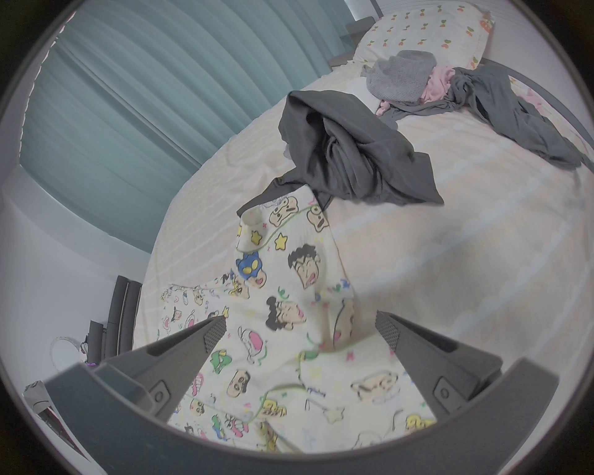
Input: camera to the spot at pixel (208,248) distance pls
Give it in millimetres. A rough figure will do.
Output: Approximately 373 millimeters.
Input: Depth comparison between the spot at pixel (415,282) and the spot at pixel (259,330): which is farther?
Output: It would be the spot at pixel (259,330).
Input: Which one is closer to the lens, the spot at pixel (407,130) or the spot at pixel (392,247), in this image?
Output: Closer: the spot at pixel (392,247)
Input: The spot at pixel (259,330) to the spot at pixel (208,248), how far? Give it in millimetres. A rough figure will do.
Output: Just about 270 millimeters.
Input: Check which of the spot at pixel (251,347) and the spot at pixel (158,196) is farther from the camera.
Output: Farther: the spot at pixel (158,196)
